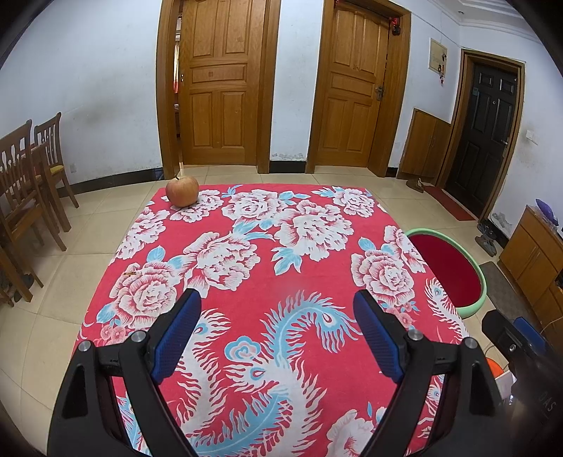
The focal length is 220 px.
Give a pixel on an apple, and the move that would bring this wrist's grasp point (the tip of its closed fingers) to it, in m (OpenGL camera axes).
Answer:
[182, 191], offset (-0.189, 0.116, -0.257)

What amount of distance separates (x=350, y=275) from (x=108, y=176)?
7.475ft

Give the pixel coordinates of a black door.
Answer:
(485, 130)

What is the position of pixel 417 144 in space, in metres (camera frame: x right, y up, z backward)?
(1.610, 1.025, -1.990)

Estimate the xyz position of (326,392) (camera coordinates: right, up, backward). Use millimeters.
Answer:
(48, -160, -170)

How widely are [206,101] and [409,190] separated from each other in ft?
7.410

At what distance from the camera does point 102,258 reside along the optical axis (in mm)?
981

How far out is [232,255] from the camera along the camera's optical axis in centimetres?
32.2

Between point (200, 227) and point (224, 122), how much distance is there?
181.4cm

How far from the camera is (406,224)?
1.468 metres

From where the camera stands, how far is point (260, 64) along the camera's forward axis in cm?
144.8

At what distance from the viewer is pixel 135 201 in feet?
4.852

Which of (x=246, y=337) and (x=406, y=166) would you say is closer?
(x=246, y=337)

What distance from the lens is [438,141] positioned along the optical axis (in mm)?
1960

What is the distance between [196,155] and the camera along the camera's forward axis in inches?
78.66

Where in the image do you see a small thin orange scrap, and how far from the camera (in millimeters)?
(131,273), 266 millimeters

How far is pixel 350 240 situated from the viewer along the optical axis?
1.213ft

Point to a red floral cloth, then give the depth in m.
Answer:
(281, 281), 0.287 m

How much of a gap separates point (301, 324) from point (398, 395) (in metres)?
0.203

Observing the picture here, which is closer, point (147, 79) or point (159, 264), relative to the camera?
point (159, 264)

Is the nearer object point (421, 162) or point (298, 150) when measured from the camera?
point (298, 150)
